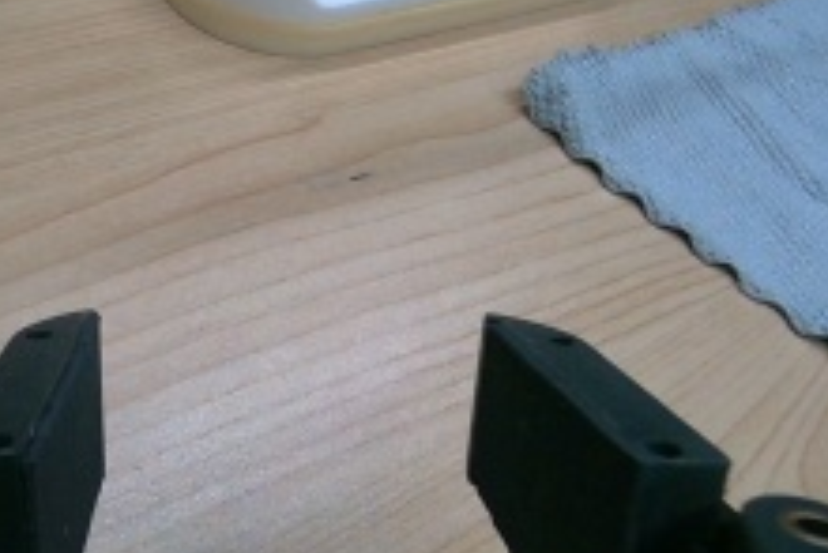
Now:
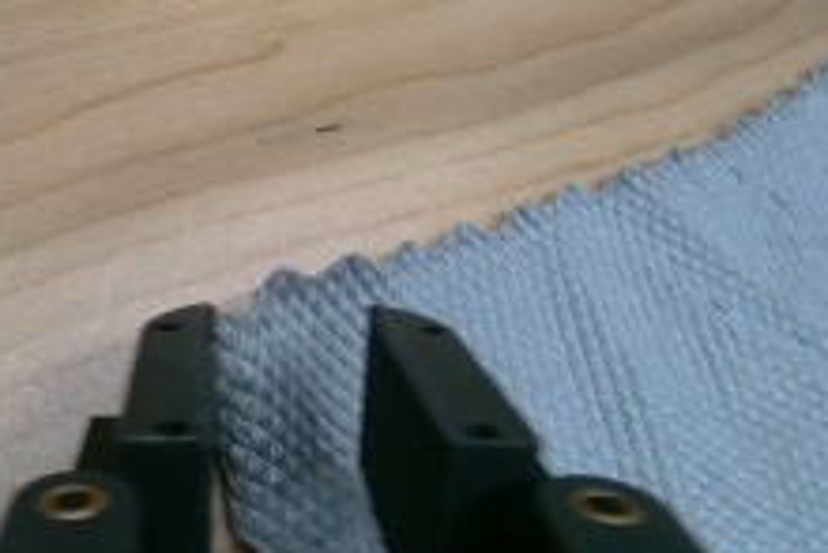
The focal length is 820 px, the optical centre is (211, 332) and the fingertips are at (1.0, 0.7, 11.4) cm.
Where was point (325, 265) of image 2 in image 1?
[371, 270]
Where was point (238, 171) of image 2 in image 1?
[294, 208]
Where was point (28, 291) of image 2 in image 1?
[149, 292]
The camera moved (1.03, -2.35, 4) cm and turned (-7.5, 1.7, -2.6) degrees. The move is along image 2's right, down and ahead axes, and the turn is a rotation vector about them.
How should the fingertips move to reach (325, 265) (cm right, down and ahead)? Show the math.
In image 1: (371, 270)
Lens distortion: small
Corrected for the turn = (371, 270) rotated by (7.5, -1.7, 2.6) degrees = (354, 168)
Disparity in y = 168 - 265 = -97 px
Pixels from centre = 168 - 332 = -164 px
Depth = (focal length × move down - pixels from centre × move ahead) / disparity = (820 × (-2.35) - (-164) × 4) / (-97) = (-1927 - (-656)) / (-97) = -1271 / (-97) = 13.1 cm
Right of the camera = (x - centre x) × depth / focal length = (325 - 211) × 13.1 / 820 = 1.8 cm
Down from the camera = (y - centre y) × depth / focal length = (265 - 332) × 13.1 / 820 = -1.1 cm
From the fingertips = (right, down, depth) - fingertips = (1.8, -1.1, 13.1) - (1.0, 0.7, 11.4) = (0.8, -1.8, 1.7) cm
Between the fingers? no
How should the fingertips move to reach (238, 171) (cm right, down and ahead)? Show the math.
In image 1: (294, 208)
Lens distortion: small
Corrected for the turn = (294, 208) rotated by (7.5, -1.7, 2.6) degrees = (280, 99)
Disparity in y = 99 - 171 = -72 px
Pixels from centre = 99 - 332 = -233 px
Depth = (focal length × move down - pixels from centre × move ahead) / disparity = (820 × (-2.35) - (-233) × 4) / (-72) = (-1927 - (-932)) / (-72) = -995 / (-72) = 13.8 cm
Right of the camera = (x - centre x) × depth / focal length = (238 - 211) × 13.8 / 820 = 0.5 cm
Down from the camera = (y - centre y) × depth / focal length = (171 - 332) × 13.8 / 820 = -2.7 cm
From the fingertips = (right, down, depth) - fingertips = (0.5, -2.7, 13.8) - (1.0, 0.7, 11.4) = (-0.5, -3.4, 2.4) cm
Between the fingers? no
